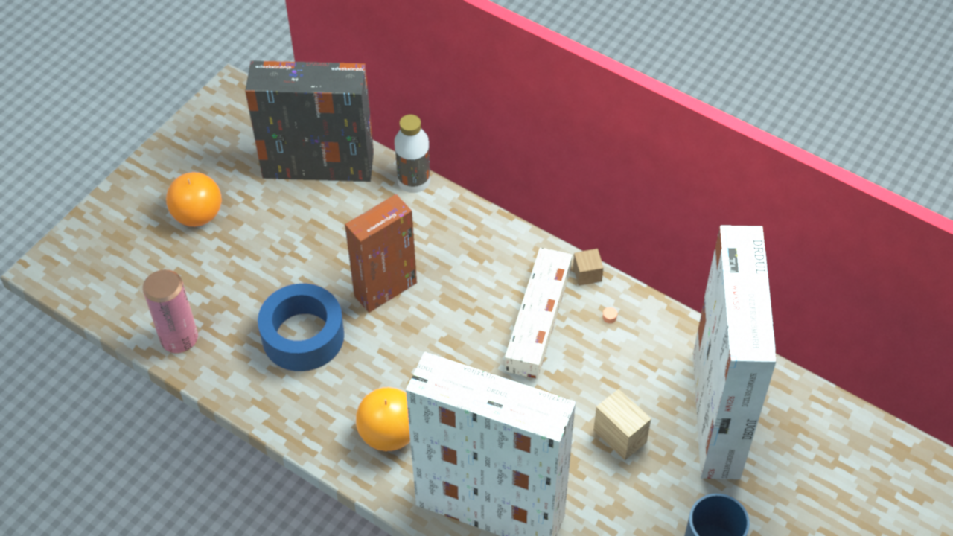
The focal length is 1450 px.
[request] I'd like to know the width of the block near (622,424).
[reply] Roughly 0.08 meters
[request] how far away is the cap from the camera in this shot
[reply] Roughly 2.04 meters
